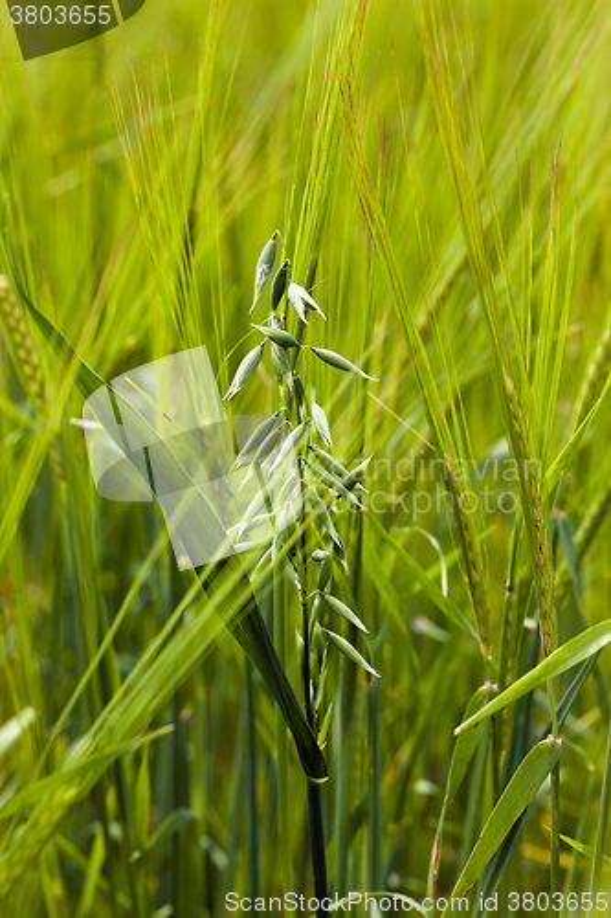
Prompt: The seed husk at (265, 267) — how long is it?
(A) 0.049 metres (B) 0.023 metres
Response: (B)

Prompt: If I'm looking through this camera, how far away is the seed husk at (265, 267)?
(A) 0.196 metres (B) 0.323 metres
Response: (A)

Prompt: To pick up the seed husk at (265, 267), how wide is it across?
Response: 0.004 metres

